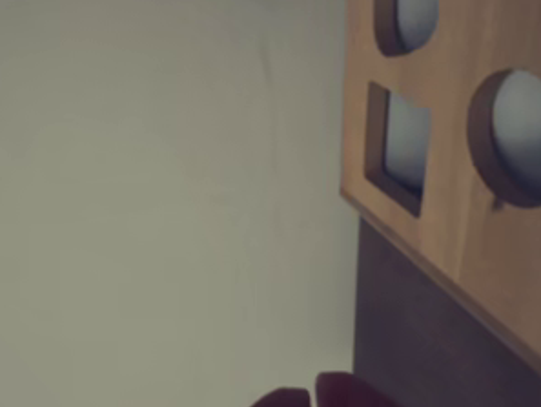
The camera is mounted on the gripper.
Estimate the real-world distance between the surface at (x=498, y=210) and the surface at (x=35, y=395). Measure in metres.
It's about 0.244 meters.

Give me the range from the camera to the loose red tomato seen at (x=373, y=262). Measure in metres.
There isn't a loose red tomato in this view.

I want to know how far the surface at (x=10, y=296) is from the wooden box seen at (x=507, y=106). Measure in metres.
Around 0.233 meters.

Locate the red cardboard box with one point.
I can't spot any red cardboard box.

